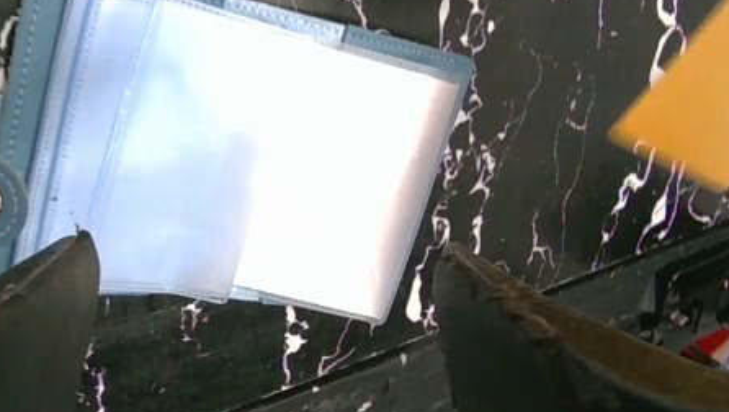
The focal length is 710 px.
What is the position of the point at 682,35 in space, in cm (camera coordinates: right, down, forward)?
(15.5, -8.5, 36.5)

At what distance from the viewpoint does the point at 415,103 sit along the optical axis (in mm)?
265

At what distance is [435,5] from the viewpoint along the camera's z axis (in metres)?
0.262

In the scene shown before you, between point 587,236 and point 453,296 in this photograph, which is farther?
point 587,236

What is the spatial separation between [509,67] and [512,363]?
0.707 feet

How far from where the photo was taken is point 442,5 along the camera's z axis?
10.37 inches

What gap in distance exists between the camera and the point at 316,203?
0.255 m

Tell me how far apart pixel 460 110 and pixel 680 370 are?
209 millimetres

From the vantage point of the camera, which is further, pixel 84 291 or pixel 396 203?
pixel 396 203

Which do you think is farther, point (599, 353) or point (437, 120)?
point (437, 120)

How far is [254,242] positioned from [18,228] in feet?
0.306

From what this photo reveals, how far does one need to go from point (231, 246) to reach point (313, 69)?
0.066 metres

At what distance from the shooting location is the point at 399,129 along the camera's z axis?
0.871 ft

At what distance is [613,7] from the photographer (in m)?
0.323

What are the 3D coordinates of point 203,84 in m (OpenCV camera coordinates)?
(-0.049, -0.037, 0.210)

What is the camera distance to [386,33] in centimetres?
25.3

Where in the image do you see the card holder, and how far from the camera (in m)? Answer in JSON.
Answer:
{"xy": [245, 161], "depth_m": 0.230}

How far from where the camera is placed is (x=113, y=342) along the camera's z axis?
0.238 metres
